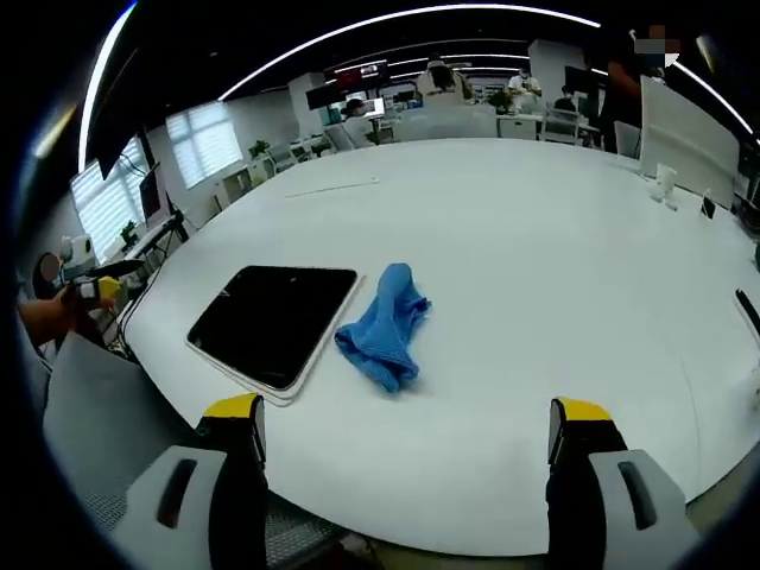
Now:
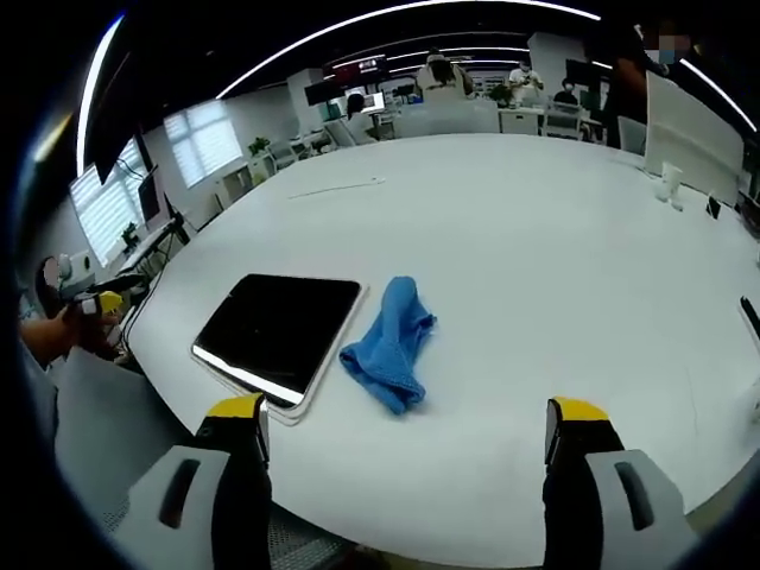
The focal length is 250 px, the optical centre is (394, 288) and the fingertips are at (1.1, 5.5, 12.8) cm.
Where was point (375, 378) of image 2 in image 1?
[369, 355]
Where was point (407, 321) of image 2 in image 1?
[402, 303]
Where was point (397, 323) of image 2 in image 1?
[392, 304]
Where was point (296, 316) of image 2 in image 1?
[293, 303]
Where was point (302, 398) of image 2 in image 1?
[295, 379]
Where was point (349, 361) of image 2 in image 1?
[344, 342]
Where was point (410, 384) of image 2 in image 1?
[403, 359]
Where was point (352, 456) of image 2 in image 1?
[344, 436]
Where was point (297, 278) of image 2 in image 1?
[296, 268]
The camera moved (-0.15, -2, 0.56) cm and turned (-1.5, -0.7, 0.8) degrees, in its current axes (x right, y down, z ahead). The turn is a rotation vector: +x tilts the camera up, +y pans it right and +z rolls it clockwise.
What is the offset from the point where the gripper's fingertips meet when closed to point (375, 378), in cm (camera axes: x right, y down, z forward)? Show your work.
Match in image 1: (369, 355)
Lens distortion: small
Corrected for the turn = (369, 355) rotated by (1.5, 0.7, -0.8) degrees = (373, 348)
Parallax in y = 348 − 378 = -30 px
Pixels from centre = 348 − 288 = 60 px
Depth = (focal length × move down − pixels from centre × move ahead) / parallax = (250 × (-2) − 60 × 0.56) / (-30) = (-500 − 33.6) / (-30) = -533.6 / (-30) = 17.8 cm
Right of the camera ≈ -1.4 cm
Down from the camera ≈ 6.7 cm
From the fingertips = (right, down, depth) − fingertips = (-1.4, 6.7, 17.8) − (1.1, 5.5, 12.8) = (-2.5, 1.2, 5.0) cm
If I closed now, would that point be between the fingertips? no
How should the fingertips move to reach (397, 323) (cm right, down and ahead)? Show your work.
Match in image 1: (392, 304)
Lens distortion: small
Corrected for the turn = (392, 304) rotated by (1.5, 0.7, -0.8) degrees = (395, 297)
Parallax in y = 297 − 323 = -26 px
Pixels from centre = 297 − 288 = 9 px
Depth = (focal length × move down − pixels from centre × move ahead) / parallax = (250 × (-2) − 9 × 0.56) / (-26) = (-500 − 5.04) / (-26) = -505.04 / (-26) = 19.4 cm
Right of the camera = (x − centre x) × depth / focal length = (397 − 394) × 19.4 / 250 = 0.2 cm
Down from the camera = (y − centre y) × depth / focal length = (323 − 288) × 19.4 / 250 = 2.7 cm
From the fingertips = (right, down, depth) − fingertips = (0.2, 2.7, 19.4) − (1.1, 5.5, 12.8) = (-0.9, -2.8, 6.6) cm
If I closed now, would that point be between the fingertips? no
